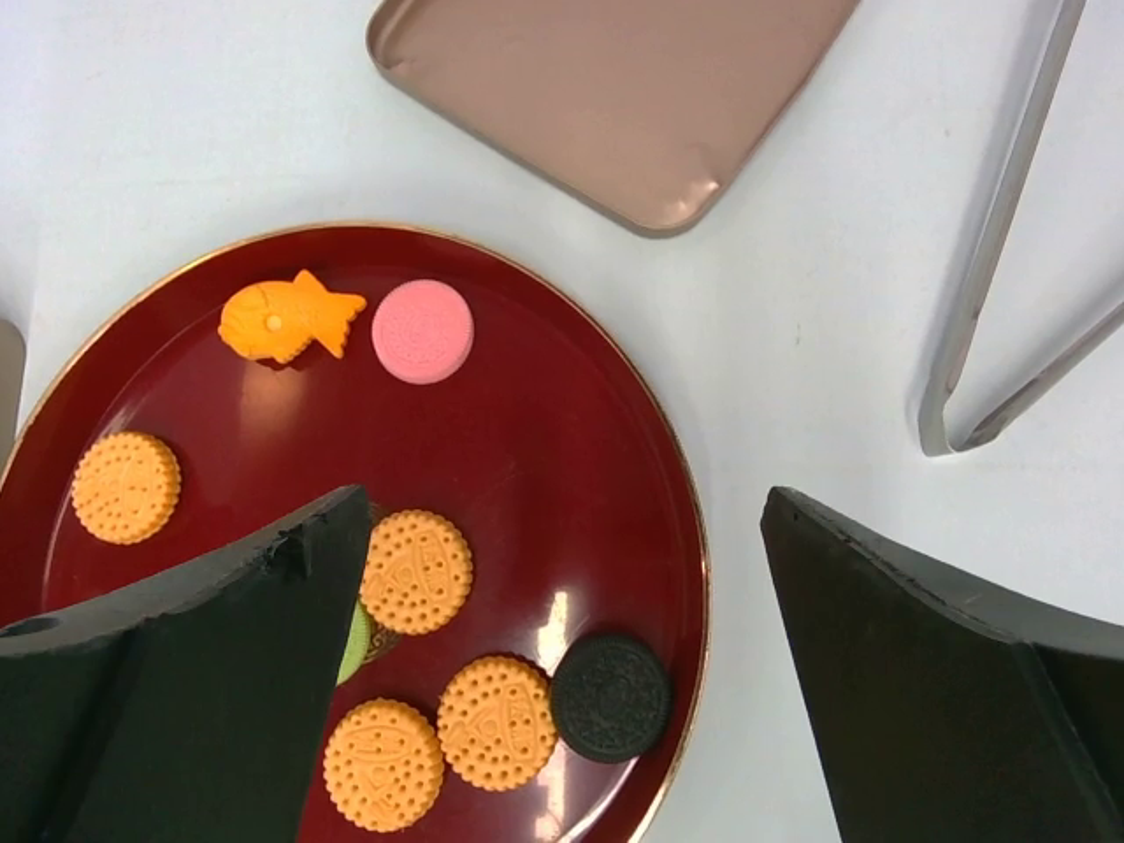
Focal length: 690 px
Find the depth of the pink cookie. I need it in cm. Number only. 29.5
gripper aperture needed for the pink cookie? I need it in cm. Number only. 4.4
The pink cookie at (424, 324) from the red plate at (545, 446), distance? I need it in cm. Number only. 7.5
Depth to the red plate, please. I need it in cm. Number only. 28.7
